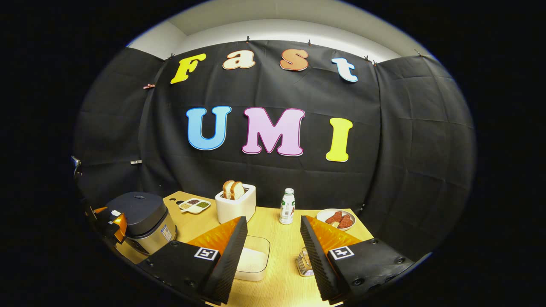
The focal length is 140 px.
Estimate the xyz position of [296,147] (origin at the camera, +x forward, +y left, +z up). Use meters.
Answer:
(0.815, -0.134, 0.066)

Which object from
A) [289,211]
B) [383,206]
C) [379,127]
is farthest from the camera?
[379,127]

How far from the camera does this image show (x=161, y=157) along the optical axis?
0.716m

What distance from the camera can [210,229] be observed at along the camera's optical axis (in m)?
0.476

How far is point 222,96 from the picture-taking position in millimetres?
768

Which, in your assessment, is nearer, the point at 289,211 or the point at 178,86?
the point at 289,211

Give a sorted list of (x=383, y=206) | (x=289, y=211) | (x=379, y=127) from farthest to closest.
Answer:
(x=379, y=127)
(x=383, y=206)
(x=289, y=211)

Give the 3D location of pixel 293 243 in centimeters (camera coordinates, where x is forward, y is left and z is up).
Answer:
(44.1, -7.9, -39.3)

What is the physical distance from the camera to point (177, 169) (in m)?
0.752

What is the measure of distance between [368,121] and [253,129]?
2.689ft

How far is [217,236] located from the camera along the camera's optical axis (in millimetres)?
91

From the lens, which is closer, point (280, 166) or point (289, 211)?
point (289, 211)

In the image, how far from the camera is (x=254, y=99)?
784 millimetres

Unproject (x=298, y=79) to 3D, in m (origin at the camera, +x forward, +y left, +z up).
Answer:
(0.779, -0.168, 0.594)

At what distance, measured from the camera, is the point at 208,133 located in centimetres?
78.7

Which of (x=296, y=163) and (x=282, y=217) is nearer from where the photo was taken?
(x=282, y=217)

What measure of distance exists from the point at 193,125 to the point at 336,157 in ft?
3.166

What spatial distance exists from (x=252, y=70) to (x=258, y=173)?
0.795 metres

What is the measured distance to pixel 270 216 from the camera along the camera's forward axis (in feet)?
2.167

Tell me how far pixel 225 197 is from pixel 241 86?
753mm

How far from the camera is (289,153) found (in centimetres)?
81.9

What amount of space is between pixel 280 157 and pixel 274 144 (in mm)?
90

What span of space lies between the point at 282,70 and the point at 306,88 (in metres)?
0.232
